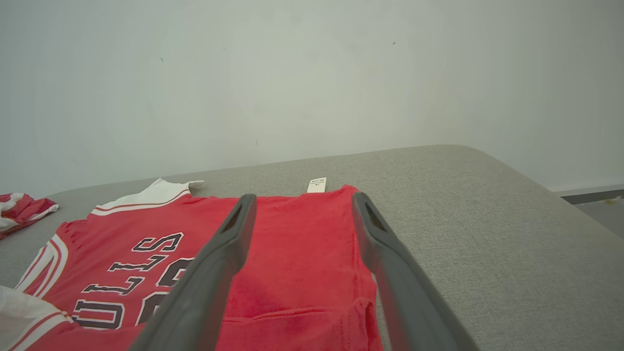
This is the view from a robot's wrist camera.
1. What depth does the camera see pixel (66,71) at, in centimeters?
about 61 cm
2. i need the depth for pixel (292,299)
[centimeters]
about 21 cm
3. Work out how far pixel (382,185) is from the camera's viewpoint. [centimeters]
about 36 cm
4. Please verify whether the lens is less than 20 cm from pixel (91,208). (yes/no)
no
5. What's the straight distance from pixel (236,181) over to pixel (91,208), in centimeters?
about 26 cm
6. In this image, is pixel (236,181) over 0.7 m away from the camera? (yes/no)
no
